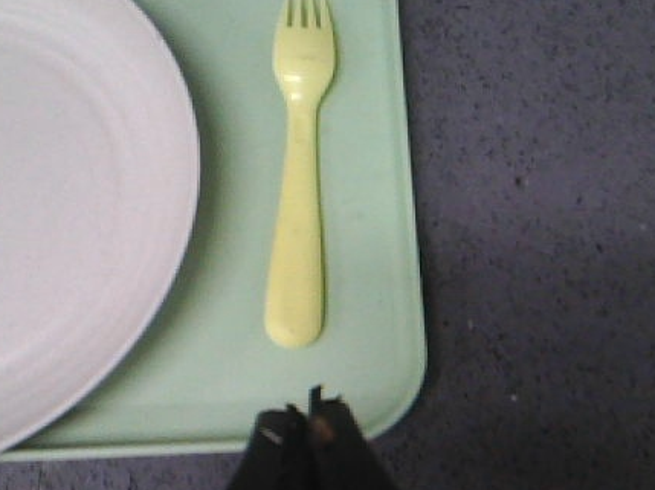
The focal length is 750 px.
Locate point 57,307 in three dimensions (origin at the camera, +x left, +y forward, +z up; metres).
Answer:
(0.105, 0.288, -0.024)

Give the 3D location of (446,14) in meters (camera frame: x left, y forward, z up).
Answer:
(-0.051, 0.331, 0.100)

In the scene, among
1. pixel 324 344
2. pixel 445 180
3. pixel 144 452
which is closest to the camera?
pixel 144 452

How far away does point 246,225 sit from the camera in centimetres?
30.0

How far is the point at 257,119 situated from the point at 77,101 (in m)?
0.077

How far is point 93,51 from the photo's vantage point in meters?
0.318

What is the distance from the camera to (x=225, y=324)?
11.31 inches

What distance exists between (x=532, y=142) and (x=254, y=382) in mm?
148

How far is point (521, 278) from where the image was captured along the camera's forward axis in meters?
0.294

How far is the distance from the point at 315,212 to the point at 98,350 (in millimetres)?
98

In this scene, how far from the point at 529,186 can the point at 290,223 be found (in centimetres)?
9.7

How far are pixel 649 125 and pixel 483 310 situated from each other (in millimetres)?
104

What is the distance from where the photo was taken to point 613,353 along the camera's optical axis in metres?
0.285

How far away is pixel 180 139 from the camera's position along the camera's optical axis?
289 mm

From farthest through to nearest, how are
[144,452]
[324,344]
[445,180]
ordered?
[445,180] > [324,344] > [144,452]

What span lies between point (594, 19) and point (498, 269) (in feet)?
0.395

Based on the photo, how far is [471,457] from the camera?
10.76 inches

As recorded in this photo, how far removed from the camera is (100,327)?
279 millimetres

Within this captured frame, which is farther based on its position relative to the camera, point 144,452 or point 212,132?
point 212,132

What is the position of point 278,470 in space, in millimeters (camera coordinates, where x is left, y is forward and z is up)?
(6, 91, -28)

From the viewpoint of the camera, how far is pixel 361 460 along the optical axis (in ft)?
0.309

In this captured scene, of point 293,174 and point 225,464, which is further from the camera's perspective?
point 293,174

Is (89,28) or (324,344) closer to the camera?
(324,344)
